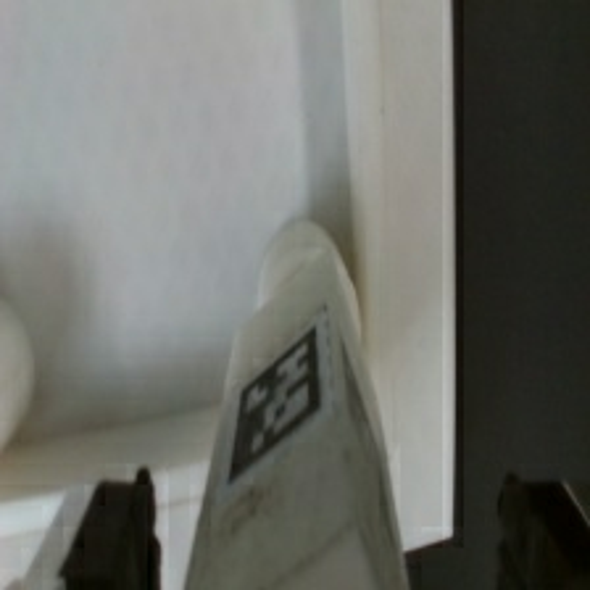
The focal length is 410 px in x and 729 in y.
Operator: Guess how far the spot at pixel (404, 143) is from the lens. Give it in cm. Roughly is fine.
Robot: 12 centimeters
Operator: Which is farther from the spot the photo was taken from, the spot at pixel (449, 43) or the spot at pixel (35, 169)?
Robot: the spot at pixel (35, 169)
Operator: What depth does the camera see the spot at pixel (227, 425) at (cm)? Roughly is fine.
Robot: 9 centimeters
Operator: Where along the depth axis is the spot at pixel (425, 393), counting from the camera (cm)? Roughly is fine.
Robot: 13 centimeters
